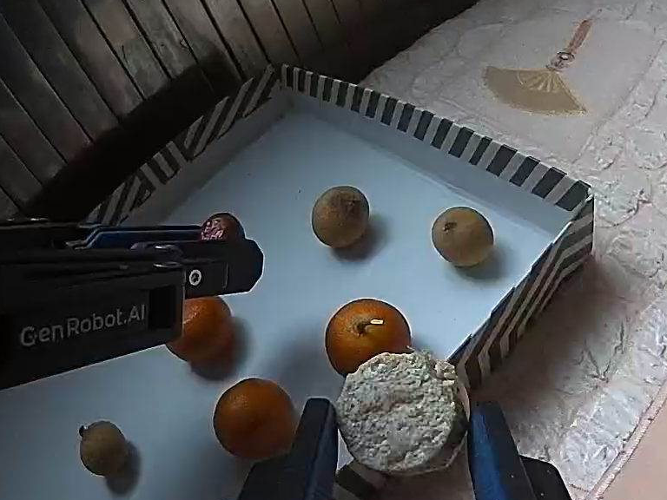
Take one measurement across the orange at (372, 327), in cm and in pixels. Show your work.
Physical size ≈ 3.0 cm
Endpoints: (326, 346), (403, 316)
Size in the image = √((403 − 326)² + (346 − 316)²) = 83 px
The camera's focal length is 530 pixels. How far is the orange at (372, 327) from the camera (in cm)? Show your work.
Depth = focal length × physical size / size in the image = 530 × 3.0 / 83 = 19.2 cm
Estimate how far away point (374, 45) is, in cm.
39.9
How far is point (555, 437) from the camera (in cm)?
17.4
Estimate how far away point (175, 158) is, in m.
0.294
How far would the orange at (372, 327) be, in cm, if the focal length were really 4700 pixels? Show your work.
Depth = focal length × physical size / size in the image = 4700 × 3.0 / 83 = 169.9 cm
